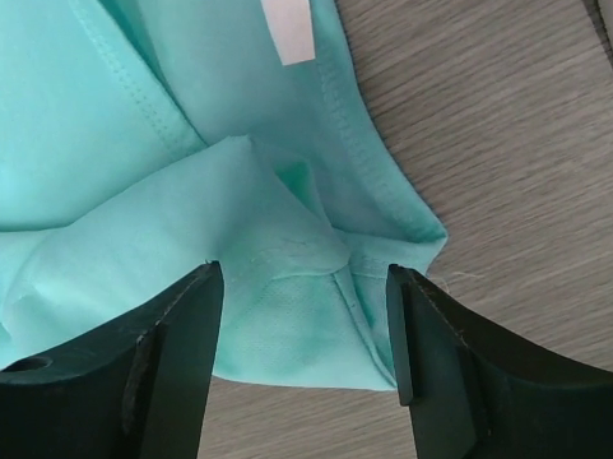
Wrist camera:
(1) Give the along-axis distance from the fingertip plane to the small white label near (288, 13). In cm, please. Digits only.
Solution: 8.4
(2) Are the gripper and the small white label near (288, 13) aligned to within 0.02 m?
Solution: No
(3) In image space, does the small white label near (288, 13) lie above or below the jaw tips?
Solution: Above
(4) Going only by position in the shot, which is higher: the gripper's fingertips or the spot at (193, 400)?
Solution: The gripper's fingertips
